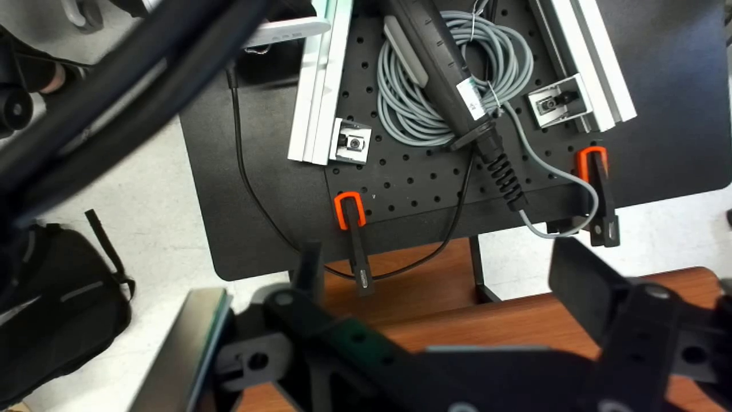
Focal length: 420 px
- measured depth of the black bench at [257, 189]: 49 cm.
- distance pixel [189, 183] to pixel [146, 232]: 22 cm.
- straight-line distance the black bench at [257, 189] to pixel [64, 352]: 109 cm.
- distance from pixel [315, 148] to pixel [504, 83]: 21 cm.
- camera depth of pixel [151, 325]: 146 cm.
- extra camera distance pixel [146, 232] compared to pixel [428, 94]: 99 cm.
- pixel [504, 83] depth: 45 cm.
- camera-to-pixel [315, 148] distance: 43 cm.
